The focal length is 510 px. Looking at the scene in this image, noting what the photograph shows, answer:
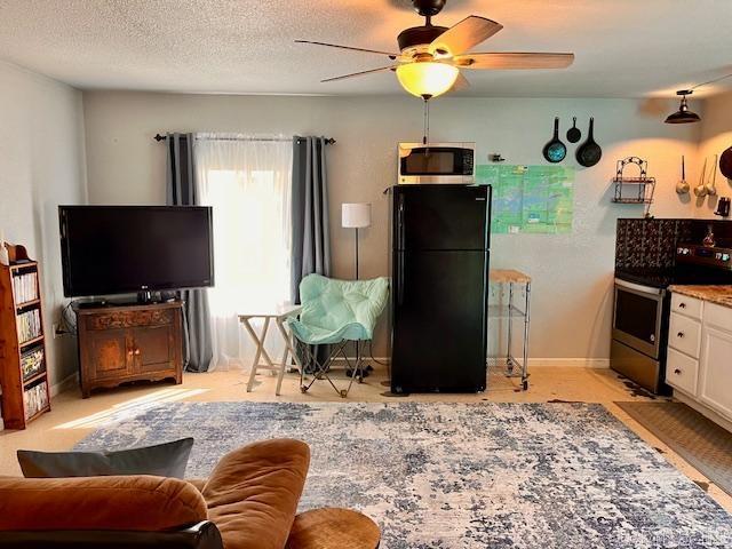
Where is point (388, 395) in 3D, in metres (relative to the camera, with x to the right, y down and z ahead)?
(0.18, 0.99, 4.18)

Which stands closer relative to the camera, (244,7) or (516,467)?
(244,7)

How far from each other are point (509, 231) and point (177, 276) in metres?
3.02

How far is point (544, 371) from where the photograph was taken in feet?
15.9

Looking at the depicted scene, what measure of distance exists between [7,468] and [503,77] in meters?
4.15

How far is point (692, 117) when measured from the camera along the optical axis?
4.04m

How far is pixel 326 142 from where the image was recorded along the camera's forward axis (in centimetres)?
465

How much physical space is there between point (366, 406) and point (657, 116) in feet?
12.2

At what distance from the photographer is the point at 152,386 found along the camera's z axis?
439cm

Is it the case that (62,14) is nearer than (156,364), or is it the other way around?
(62,14)

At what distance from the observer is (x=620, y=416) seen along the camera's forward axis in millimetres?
3766

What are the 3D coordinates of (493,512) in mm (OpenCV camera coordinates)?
(625, 1168, 2508)

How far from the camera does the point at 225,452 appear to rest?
311 cm

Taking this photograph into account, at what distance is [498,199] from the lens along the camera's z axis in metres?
4.76

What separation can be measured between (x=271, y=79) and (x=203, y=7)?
1511 mm

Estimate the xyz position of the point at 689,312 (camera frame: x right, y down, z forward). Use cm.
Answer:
(238, 28, 377)

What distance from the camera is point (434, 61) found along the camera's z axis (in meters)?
2.27

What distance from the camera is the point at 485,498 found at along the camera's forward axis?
264 cm

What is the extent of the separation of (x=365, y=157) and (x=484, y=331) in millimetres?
1910

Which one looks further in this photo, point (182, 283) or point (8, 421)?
point (182, 283)

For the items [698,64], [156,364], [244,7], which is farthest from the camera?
[156,364]

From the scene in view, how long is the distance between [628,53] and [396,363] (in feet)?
8.91

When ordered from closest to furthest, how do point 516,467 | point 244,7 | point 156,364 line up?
point 244,7 < point 516,467 < point 156,364
